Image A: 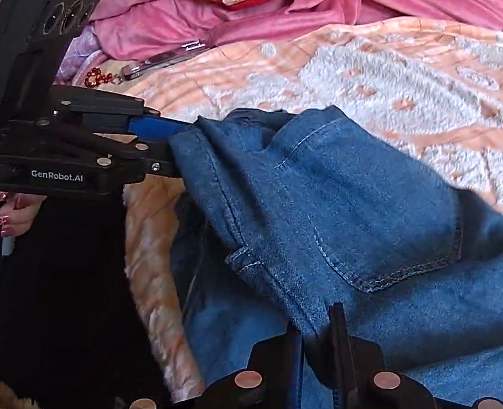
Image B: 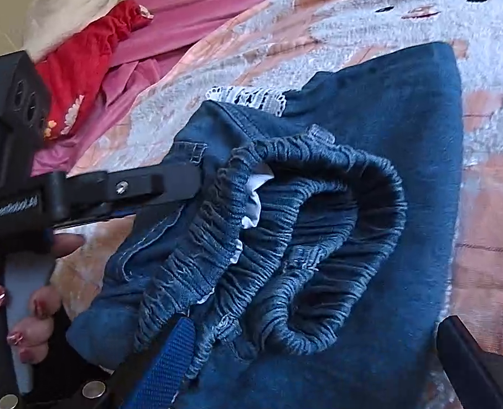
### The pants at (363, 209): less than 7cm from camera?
no

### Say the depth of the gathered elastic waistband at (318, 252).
Around 12.4cm.

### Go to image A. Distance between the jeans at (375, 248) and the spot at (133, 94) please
Just about 38.5cm.

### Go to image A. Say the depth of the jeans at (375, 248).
I'd say 14.7cm.

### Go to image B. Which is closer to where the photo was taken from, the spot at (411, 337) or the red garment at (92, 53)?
the spot at (411, 337)

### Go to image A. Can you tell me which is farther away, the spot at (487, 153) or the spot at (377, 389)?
The spot at (487, 153).

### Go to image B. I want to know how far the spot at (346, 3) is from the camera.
Maybe 40.9cm.

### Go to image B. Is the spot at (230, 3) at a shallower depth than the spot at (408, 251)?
no

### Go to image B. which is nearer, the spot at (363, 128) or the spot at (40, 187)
The spot at (40, 187), by the look of it.

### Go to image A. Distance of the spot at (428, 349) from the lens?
I'd say 11.4cm.

